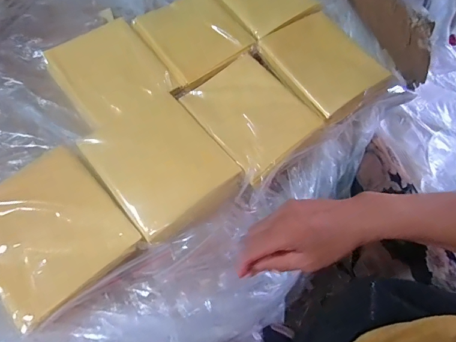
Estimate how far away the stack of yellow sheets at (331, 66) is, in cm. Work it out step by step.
Opposite edges: (277, 30), (358, 103)
Physical size ≈ 18.8 cm
Apparent size = sqrt((358 - 277)^2 + (103 - 30)^2) = 109 px
Focal length ≈ 340 px
Distance from the camera = focal length * physical size / apparent size = 340 * 18.8 / 109 = 58.6 cm
